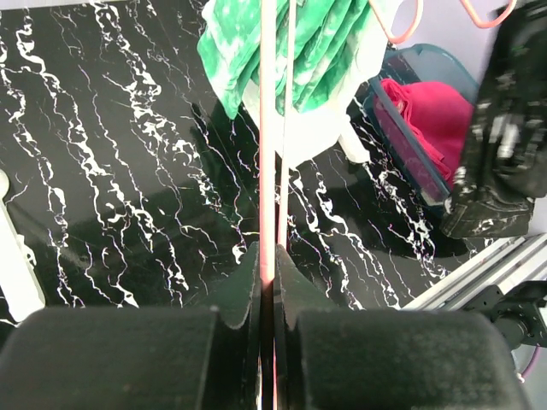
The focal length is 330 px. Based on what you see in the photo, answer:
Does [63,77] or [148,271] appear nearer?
[148,271]

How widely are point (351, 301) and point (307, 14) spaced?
0.30 metres

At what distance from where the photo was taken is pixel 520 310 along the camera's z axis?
1.435 feet

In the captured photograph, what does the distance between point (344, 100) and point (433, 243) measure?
312 millimetres

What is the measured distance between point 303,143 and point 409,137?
18.0 cm

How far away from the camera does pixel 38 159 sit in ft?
1.49

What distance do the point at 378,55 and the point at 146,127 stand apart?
0.35m

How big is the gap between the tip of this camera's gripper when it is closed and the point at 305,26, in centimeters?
25.7

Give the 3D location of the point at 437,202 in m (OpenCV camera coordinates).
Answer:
(0.288, -0.009, 0.588)

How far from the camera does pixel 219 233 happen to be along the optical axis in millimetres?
488

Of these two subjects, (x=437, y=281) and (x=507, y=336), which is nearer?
(x=507, y=336)

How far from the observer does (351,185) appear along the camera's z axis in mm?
590

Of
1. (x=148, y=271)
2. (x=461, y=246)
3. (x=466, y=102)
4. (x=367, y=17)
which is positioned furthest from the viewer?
(x=466, y=102)

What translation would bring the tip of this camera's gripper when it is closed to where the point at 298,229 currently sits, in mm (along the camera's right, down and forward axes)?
(40, 14, 378)

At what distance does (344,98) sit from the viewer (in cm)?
46.6

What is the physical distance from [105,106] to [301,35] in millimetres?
344

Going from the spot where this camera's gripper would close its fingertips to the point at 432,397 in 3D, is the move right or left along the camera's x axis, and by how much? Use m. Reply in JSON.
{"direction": "right", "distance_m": 0.016}

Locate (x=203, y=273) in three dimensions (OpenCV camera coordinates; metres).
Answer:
(-0.098, 0.091, 0.459)

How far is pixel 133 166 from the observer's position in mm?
488

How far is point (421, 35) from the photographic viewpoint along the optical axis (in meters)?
0.75

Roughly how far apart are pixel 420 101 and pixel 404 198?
0.647 ft

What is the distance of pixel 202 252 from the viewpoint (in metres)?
0.47

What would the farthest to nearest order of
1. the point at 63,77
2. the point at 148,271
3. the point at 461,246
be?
the point at 461,246, the point at 63,77, the point at 148,271

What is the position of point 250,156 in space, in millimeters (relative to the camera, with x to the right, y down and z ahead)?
(-40, -85, 553)

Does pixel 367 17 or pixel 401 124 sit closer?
pixel 367 17

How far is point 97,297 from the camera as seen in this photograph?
1.348ft

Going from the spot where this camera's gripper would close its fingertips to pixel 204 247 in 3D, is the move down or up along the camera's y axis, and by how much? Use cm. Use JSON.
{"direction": "down", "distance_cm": 3.6}
